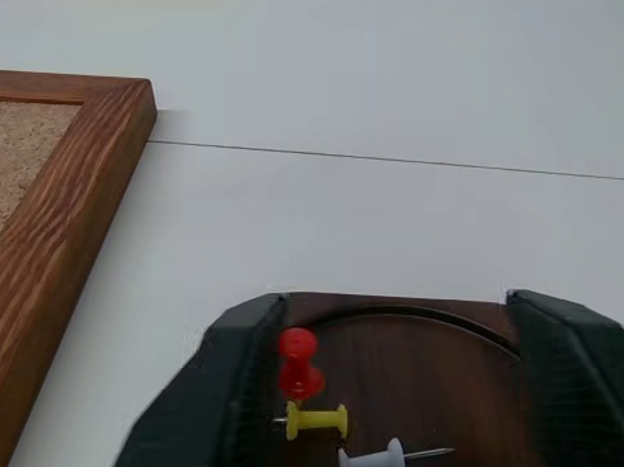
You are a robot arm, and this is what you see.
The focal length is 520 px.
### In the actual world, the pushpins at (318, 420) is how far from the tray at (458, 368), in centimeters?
It's about 4.1 centimeters.

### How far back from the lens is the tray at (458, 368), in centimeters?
That's 13.2 centimeters.

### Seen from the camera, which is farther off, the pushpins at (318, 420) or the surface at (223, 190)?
The surface at (223, 190) is farther.

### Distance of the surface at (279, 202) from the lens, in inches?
It's about 7.4 inches away.

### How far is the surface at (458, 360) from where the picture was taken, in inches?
Roughly 5.2 inches from the viewpoint.

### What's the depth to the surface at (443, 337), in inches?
Close to 5.4 inches.

